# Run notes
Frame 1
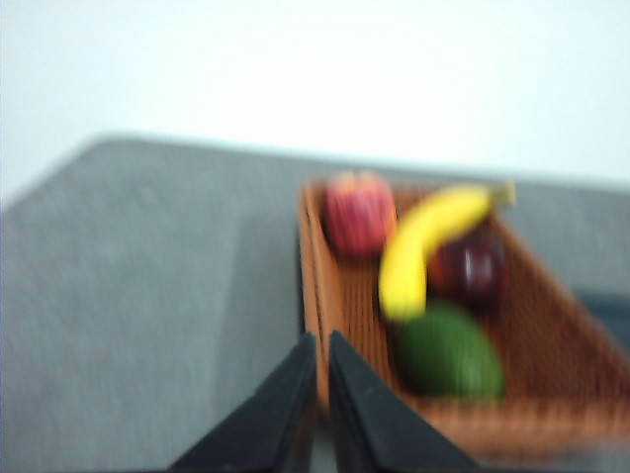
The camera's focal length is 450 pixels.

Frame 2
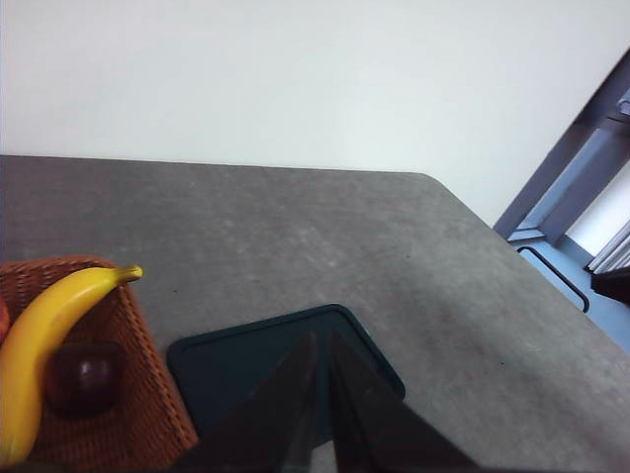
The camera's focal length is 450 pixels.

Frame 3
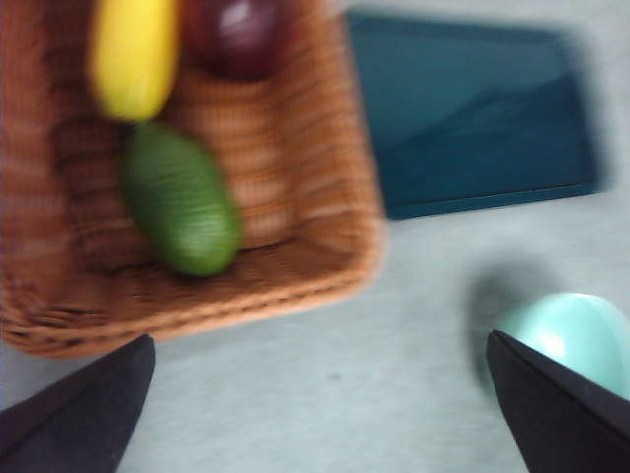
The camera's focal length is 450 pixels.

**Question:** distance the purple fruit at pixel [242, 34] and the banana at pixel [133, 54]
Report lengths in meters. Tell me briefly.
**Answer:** Just about 0.06 meters.

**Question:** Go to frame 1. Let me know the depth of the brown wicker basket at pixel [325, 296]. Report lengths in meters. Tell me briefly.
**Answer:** Depth: 0.31 meters.

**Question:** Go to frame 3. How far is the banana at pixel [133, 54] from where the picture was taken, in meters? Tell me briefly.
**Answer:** Maybe 0.24 meters.

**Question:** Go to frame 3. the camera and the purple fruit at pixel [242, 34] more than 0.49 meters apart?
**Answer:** no

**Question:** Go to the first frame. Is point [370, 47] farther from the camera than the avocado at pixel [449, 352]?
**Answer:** yes

